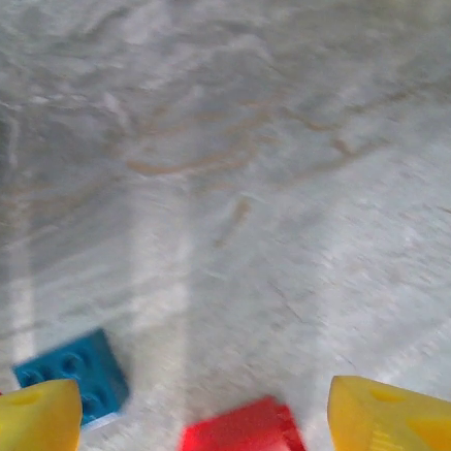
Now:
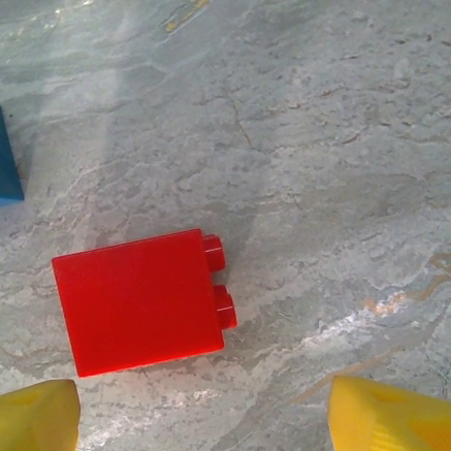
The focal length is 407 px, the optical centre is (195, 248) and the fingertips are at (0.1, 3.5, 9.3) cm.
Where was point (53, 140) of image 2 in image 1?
[145, 346]
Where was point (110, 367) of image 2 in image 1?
out of view
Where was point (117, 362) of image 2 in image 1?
out of view
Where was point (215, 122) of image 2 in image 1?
[268, 308]
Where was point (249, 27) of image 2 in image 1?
[280, 230]
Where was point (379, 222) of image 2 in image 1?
[419, 362]
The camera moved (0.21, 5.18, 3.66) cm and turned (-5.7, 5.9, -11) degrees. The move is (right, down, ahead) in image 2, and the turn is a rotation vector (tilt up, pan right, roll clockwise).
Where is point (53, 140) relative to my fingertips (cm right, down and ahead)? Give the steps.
Same point in image 1: (145, 346)
Lens distortion: small
Without the rotation = (145, 346) rotated by (5.7, -5.9, 11) degrees = (89, 290)
Disparity in y = 290 - 140 = 150 px
Pixels from centre = 290 - 248 = 42 px
Depth = (focal length * move down - pixels from centre * move ahead) / disparity = (407 * 5.18 - 42 * 3.66) / 150 = (2108.26 - 153.72) / 150 = 1954.54 / 150 = 13.0 cm
Right of the camera = (x - centre x) * depth / focal length = (53 - 195) * 13.0 / 407 = -4.5 cm
Down from the camera = (y - centre y) * depth / focal length = (140 - 248) * 13.0 / 407 = -3.4 cm
From the fingertips = (right, down, depth) - fingertips = (-4.5, -3.4, 13.0) - (0.1, 3.5, 9.3) = (-4.6, -6.9, 3.7) cm
Between the fingers? no
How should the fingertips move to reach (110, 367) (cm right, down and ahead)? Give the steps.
Same point in image 1: out of view, so can't triangulate
Depth: about 10.5 cm
Right of the camera = (x - centre x) * depth / focal length = (110 - 195) * 10.5 / 407 = -2.2 cm
Down from the camera = (y - centre y) * depth / focal length = (367 - 248) * 10.5 / 407 = 3.1 cm
From the fingertips = (right, down, depth) - fingertips = (-2.2, 3.1, 10.5) - (0.1, 3.5, 9.3) = (-2.3, -0.4, 1.2) cm
Between the fingers? maybe
